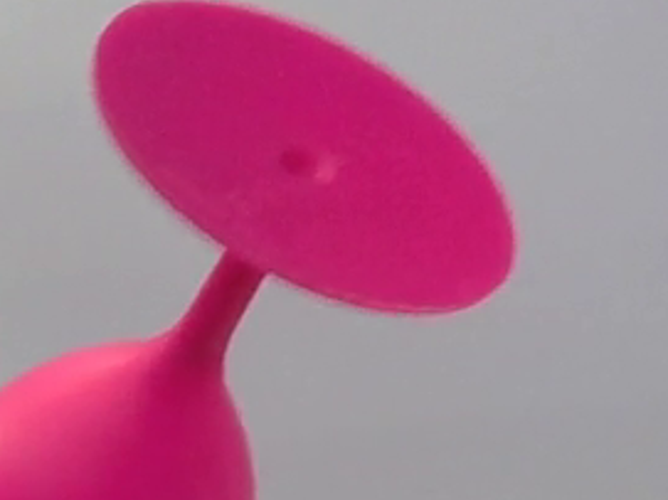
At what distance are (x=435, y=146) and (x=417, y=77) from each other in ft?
2.078

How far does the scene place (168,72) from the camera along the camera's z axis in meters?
0.163

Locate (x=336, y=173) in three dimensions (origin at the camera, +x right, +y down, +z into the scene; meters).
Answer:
(0.000, -0.011, 0.168)

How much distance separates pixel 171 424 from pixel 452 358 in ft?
2.024

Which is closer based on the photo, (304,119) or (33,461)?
(304,119)

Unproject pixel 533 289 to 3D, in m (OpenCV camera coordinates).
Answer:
(0.149, 0.032, 0.824)

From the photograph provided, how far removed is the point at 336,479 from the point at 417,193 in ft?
2.050

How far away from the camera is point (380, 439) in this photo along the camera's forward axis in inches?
30.89

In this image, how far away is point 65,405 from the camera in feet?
0.659

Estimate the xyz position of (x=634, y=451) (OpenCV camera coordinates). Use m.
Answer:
(0.234, 0.159, 0.843)

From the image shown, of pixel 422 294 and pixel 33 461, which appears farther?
pixel 33 461

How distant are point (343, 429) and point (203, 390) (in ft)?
1.916

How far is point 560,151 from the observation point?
837 mm

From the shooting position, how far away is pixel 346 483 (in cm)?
77.6

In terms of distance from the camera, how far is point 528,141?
83.0cm

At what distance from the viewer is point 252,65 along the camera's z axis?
17.4 cm

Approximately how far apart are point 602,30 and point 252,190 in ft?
2.439

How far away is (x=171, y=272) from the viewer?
747 mm

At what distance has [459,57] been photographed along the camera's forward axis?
0.818 m
